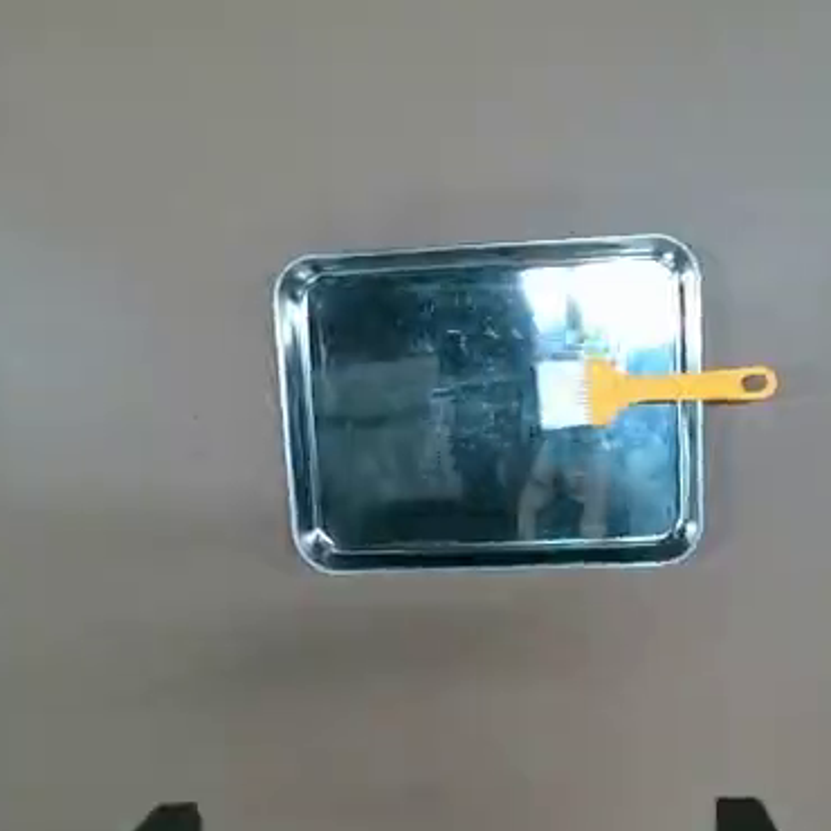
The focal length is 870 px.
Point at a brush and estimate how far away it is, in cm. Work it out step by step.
Location: (585, 389)
Opposite edges: (540, 395), (775, 377)
Apparent span = √((775 − 540)² + (395 − 377)²) = 236 px
Physical span ≈ 14.6 cm
Distance from the camera = focal length × physical span ÷ apparent span = 870 × 14.6 ÷ 236 = 53.8 cm
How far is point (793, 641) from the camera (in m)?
0.573
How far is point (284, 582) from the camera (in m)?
0.598
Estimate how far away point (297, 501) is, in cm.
57.5
